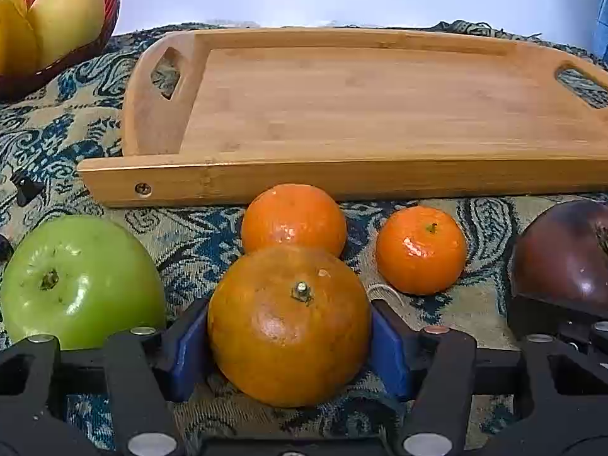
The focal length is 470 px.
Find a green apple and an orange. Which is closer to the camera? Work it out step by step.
Green apple: pixel (79, 280), depth: about 12.4 cm
Orange: pixel (419, 245), depth: about 17.3 cm
Depths: 12.4 < 17.3
Closer: green apple
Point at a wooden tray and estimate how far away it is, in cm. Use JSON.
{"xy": [352, 112], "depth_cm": 30.1}
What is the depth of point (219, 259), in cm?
19.4
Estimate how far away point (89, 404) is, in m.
0.137
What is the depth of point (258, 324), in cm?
12.7
